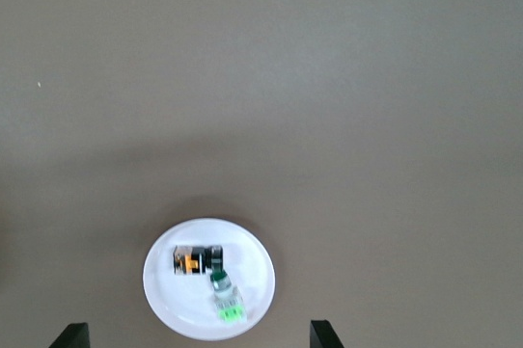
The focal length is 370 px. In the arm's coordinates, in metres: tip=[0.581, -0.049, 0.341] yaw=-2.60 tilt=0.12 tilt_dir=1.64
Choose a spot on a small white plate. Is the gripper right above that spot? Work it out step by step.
Small white plate: at (179, 299)
Spot straight below the gripper: (227, 179)
Gap right in the image ~ -0.071 m
Gap up in the image ~ -0.176 m
Image right, in the arm's axes = (cos(yaw), sin(yaw)) = (cos(-2.60), sin(-2.60)) = (-0.857, -0.516)
Image up, in the arm's axes = (-sin(yaw), cos(yaw)) = (0.516, -0.857)
Move = gap right * image right + gap up * image up = -0.071 * (-0.857, -0.516) + (-0.176) * (0.516, -0.857) = (-0.030, 0.187) m
Goal = tip + move = (0.581, -0.049) + (-0.030, 0.187) = (0.551, 0.138) m
Length of the move = sqrt((-0.030)**2 + 0.187**2) = 0.189 m
Lined up (within 0.02 m)? 0.189 >= 0.02, so no
